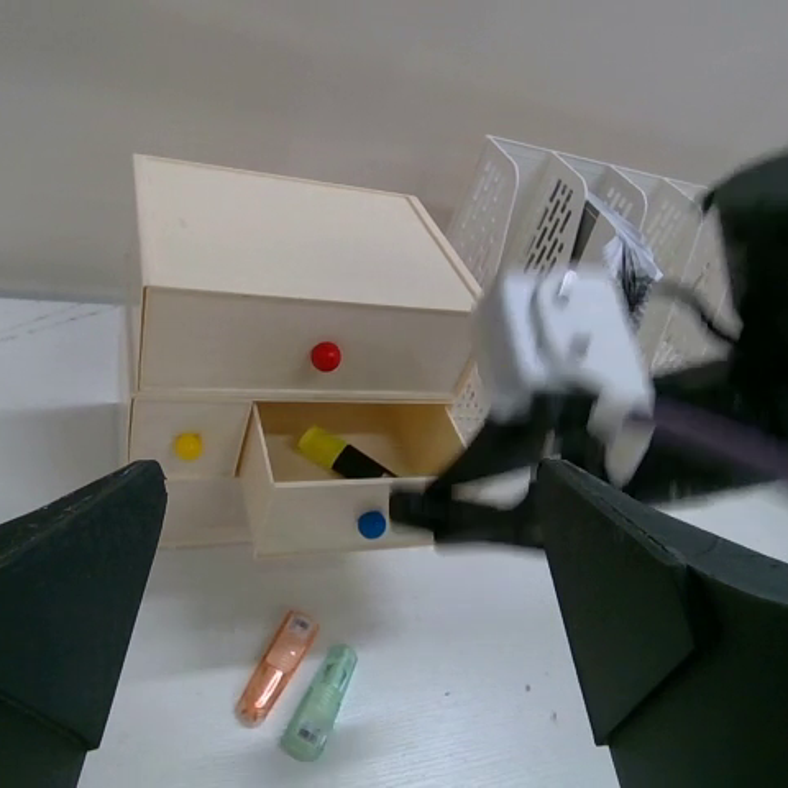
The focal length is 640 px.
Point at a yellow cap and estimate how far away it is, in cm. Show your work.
Position in the image: (317, 444)
Opposite edges: (304, 435), (337, 457)
Size in the image = √((337 − 304)² + (457 − 435)²) = 40 px
True size ≈ 3.0 cm
Depth = focal length × true size ÷ size in the image = 640 × 3.0 ÷ 40 = 48.0 cm
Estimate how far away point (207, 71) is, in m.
0.606
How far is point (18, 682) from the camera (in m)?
0.088
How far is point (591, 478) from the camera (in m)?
0.124
